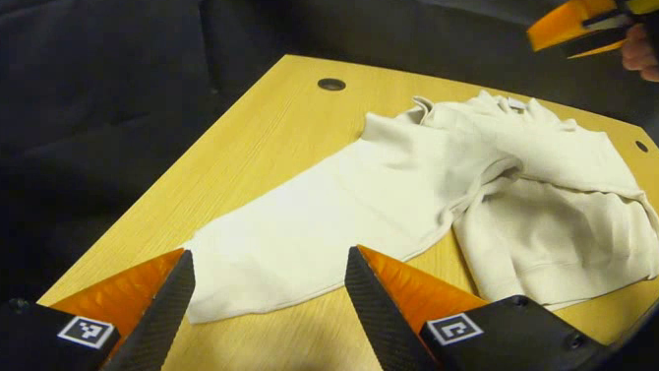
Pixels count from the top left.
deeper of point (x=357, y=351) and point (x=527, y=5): Point (x=527, y=5)
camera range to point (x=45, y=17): 32.9 centimetres
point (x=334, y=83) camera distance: 57.3 centimetres
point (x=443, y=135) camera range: 37.2 centimetres
